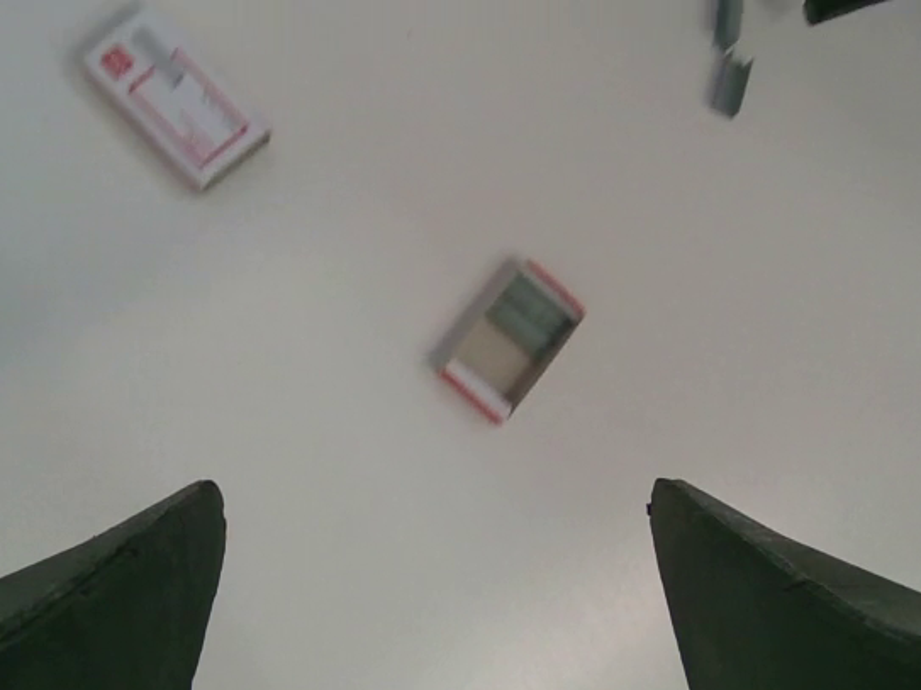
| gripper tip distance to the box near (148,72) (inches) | 9.7 |
